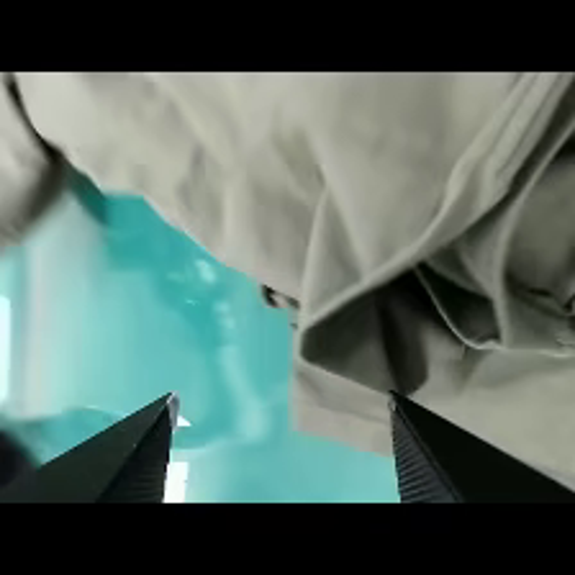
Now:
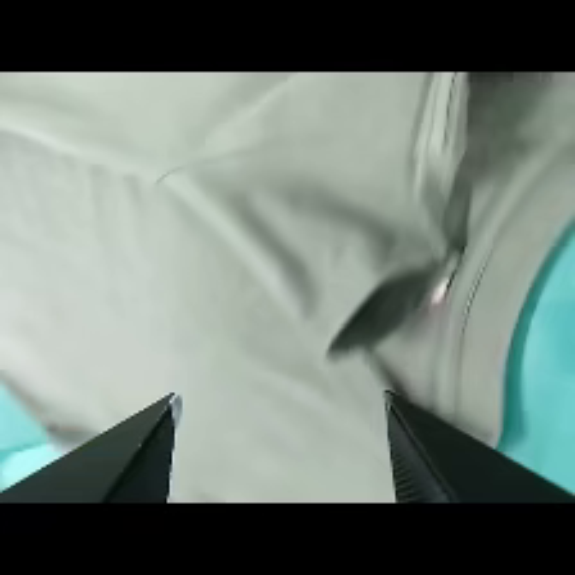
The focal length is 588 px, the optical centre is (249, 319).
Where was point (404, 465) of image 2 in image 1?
on the gripper
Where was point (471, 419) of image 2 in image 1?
out of view
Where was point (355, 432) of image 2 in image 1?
hidden
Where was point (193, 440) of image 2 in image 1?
[296, 449]
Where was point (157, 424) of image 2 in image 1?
on the gripper
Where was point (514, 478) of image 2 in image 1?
on the gripper
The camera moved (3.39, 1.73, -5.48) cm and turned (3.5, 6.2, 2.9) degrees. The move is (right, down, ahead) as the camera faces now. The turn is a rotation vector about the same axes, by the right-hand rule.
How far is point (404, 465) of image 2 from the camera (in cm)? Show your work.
Match in image 1: it moves with the camera, so can't triangulate
Estimated depth ~ 14.9 cm
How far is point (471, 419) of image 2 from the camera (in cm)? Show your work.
Match in image 1: out of view, so can't triangulate
Estimated depth ~ 29.1 cm
